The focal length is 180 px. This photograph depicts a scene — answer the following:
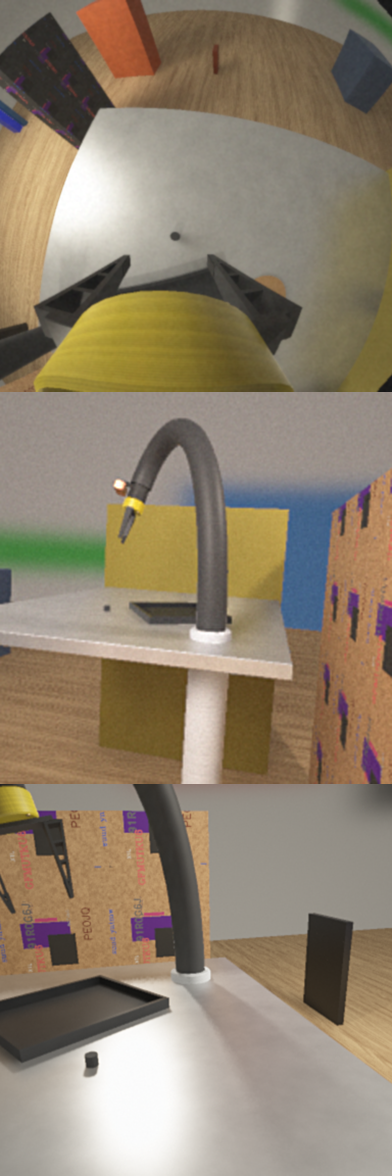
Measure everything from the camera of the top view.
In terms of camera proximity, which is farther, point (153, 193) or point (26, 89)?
point (26, 89)

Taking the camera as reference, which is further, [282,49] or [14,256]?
[282,49]

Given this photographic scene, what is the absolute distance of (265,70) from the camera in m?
1.55

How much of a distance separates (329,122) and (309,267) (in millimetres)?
1744

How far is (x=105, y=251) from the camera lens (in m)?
0.35

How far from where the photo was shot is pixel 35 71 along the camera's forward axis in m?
0.49

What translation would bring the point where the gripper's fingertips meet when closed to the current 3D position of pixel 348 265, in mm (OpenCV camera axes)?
(407, 111, 165)

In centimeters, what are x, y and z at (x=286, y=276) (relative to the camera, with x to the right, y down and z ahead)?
(19.5, 16.6, 31.3)

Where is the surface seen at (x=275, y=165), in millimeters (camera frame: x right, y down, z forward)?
(186, -70, 377)

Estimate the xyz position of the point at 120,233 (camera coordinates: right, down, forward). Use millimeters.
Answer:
(-165, 83, 357)

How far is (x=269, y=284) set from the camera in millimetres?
309

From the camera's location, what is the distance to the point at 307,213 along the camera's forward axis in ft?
1.13

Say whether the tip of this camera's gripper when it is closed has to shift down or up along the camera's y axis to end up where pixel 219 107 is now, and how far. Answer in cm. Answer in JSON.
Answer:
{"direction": "up", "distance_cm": 82.4}

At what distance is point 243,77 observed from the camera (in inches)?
59.71

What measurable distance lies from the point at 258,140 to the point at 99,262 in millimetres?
471

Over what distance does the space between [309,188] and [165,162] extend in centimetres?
34.0

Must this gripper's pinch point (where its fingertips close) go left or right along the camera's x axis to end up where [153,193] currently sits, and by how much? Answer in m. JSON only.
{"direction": "left", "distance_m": 0.070}

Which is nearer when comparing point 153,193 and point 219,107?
point 153,193

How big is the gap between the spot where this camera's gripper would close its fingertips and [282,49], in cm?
291.0

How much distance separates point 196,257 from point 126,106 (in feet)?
5.53

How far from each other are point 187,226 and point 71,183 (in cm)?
34.3

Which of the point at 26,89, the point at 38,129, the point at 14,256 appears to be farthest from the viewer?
the point at 38,129

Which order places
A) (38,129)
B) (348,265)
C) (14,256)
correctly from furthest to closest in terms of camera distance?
1. (38,129)
2. (14,256)
3. (348,265)

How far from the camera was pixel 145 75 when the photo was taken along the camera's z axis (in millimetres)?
1607

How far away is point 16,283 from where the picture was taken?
106.5 cm

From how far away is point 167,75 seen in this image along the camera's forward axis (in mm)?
1593

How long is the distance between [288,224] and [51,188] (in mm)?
1899
